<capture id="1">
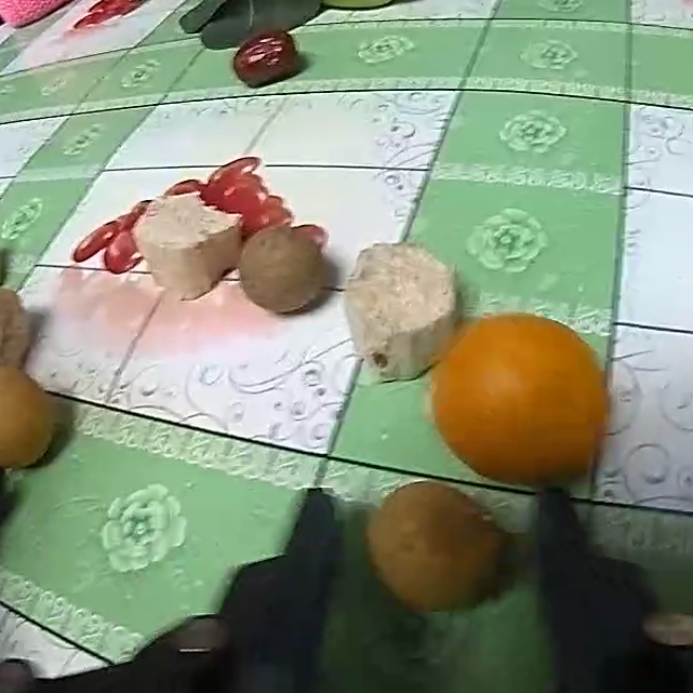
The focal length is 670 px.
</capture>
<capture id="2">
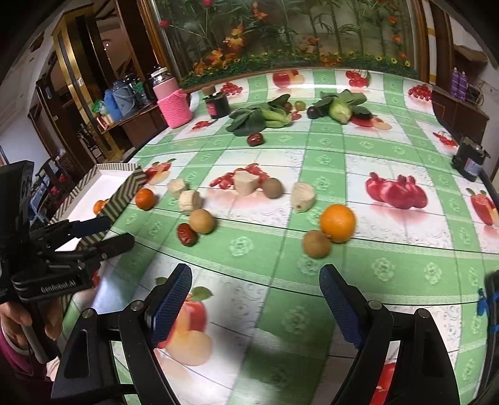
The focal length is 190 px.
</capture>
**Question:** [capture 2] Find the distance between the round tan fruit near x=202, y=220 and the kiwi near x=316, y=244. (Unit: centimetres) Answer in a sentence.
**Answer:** Taking depth into account, the round tan fruit near x=202, y=220 and the kiwi near x=316, y=244 are 11.2 cm apart.

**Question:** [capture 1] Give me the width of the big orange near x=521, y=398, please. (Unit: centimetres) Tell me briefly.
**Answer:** Measured across, the big orange near x=521, y=398 comes to 3.4 cm.

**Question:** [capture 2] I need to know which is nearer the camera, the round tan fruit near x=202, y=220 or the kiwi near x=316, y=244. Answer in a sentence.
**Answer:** For the round tan fruit near x=202, y=220 versus the kiwi near x=316, y=244, closer to the camera is the kiwi.

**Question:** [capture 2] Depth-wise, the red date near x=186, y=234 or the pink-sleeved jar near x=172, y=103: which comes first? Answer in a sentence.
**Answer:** Out of the red date near x=186, y=234 and the pink-sleeved jar near x=172, y=103, closest to the camera is the red date.

